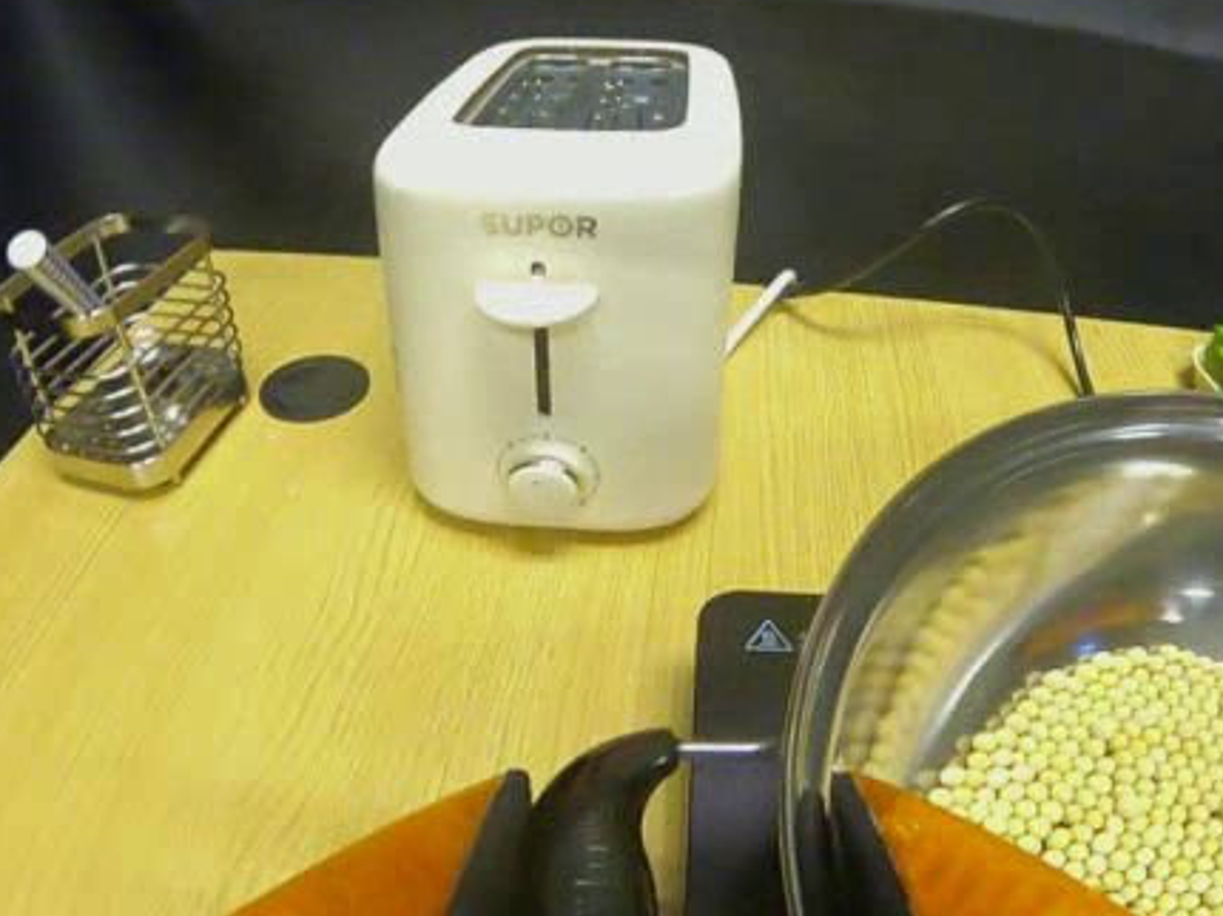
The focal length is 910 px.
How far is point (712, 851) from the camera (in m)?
0.188
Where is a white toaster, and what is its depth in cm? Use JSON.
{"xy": [556, 174], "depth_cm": 25.4}
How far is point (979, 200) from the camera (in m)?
0.555
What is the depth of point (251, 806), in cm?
22.1
